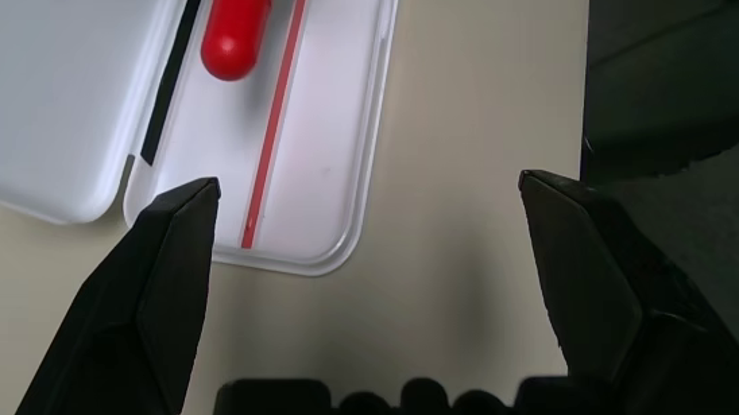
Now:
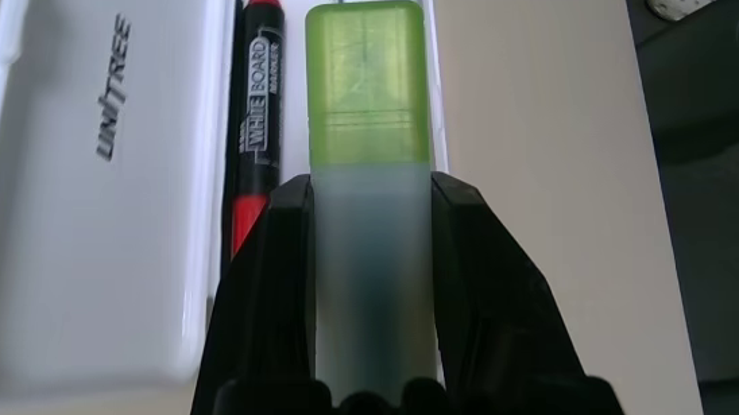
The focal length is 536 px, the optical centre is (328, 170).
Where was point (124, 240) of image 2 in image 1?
[56, 75]
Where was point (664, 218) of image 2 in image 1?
[579, 161]
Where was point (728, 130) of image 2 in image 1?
[691, 144]
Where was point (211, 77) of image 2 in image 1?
out of view
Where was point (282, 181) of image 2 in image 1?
hidden
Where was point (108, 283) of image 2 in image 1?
[29, 107]
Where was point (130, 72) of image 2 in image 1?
out of view
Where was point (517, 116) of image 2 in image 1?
[464, 47]
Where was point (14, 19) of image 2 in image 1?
out of view
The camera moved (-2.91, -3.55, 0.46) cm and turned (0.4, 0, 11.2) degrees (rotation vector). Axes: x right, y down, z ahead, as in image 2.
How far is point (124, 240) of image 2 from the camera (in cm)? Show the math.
Same point in image 1: (56, 75)
Lens distortion: small
Without the rotation = (56, 75) rotated by (-0.4, 0, -11.2) degrees = (43, 133)
Shift in y = 133 − 240 = -107 px
Pixels from centre = 133 − 170 = -37 px
Depth = (focal length × move down − pixels from centre × move ahead) / shift = (536 × (-3.55) − (-37) × 0.46) / (-107) = (-1902.8 − (-17.02)) / (-107) = -1885.78 / (-107) = 17.6 cm
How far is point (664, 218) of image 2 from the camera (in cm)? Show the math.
Same point in image 1: (579, 161)
Lens distortion: small
Without the rotation = (579, 161) rotated by (-0.4, 0, -11.2) degrees = (573, 116)
Shift in y = 116 − 218 = -102 px
Pixels from centre = 116 − 170 = -54 px
Depth = (focal length × move down − pixels from centre × move ahead) / shift = (536 × (-3.55) − (-54) × 0.46) / (-102) = (-1902.8 − (-24.84)) / (-102) = -1877.96 / (-102) = 18.4 cm
